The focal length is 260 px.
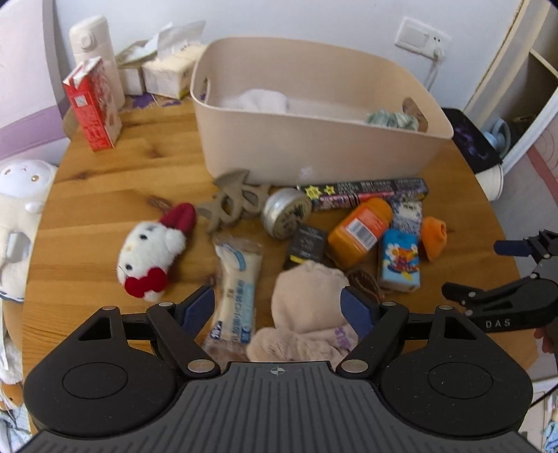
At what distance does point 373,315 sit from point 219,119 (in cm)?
19.9

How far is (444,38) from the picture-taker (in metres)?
0.46

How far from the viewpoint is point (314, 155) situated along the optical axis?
0.847 feet

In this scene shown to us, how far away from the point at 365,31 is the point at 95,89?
0.60 meters

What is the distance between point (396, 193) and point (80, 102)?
42.4 centimetres

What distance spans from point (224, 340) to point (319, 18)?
25.30 inches

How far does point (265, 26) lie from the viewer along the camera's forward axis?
0.45 metres

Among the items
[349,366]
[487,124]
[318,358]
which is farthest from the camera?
[487,124]

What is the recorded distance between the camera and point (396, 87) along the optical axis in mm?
356

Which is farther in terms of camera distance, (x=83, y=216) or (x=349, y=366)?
(x=83, y=216)

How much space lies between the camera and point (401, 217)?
300 mm

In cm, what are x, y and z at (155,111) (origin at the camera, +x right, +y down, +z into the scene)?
(-21.3, -20.1, 36.5)

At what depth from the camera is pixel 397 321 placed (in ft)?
0.27

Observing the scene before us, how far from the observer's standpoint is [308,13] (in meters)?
0.43

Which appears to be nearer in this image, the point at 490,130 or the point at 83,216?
the point at 83,216

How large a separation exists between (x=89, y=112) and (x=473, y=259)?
1.947 feet

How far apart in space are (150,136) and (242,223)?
0.699 feet

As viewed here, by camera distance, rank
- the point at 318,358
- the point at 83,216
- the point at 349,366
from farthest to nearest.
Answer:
the point at 83,216, the point at 318,358, the point at 349,366

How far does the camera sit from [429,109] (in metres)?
0.30

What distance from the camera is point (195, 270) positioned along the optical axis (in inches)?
9.68

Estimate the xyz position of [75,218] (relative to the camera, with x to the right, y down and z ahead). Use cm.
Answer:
(-26.2, -1.6, 25.2)

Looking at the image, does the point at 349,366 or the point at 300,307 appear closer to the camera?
the point at 349,366

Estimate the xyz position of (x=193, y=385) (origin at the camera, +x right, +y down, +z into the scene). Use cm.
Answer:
(-2.2, 3.8, 5.3)
